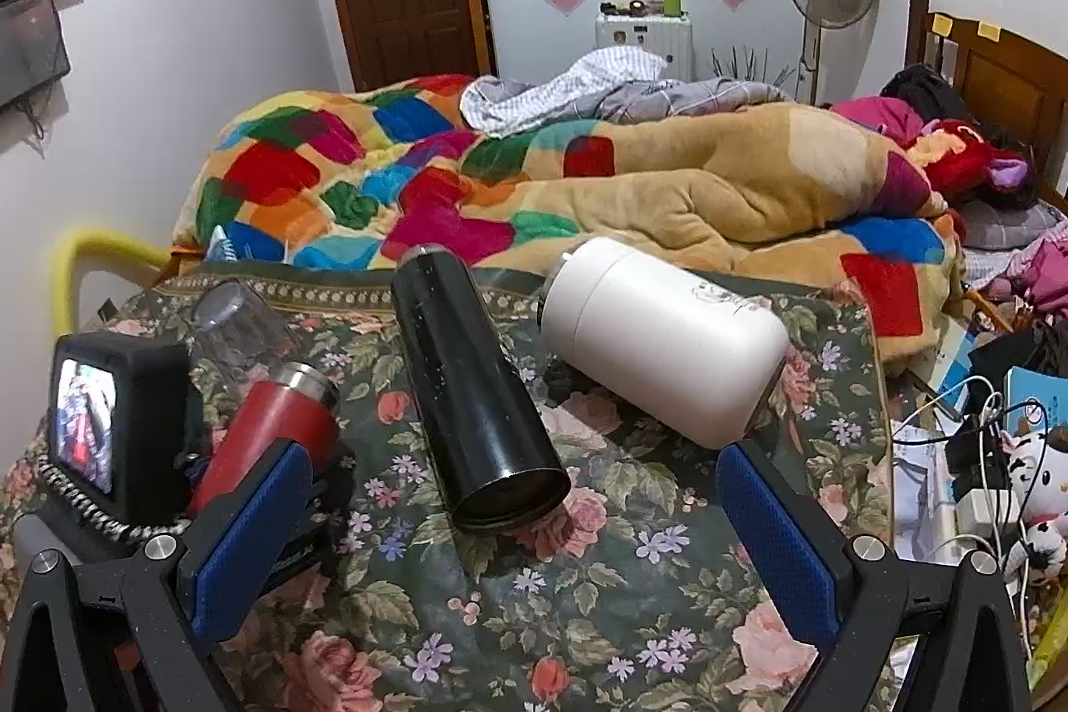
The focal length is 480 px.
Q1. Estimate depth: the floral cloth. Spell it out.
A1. eighteen centimetres

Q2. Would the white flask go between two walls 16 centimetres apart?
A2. yes

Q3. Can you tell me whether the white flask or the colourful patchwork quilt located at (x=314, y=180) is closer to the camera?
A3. the white flask

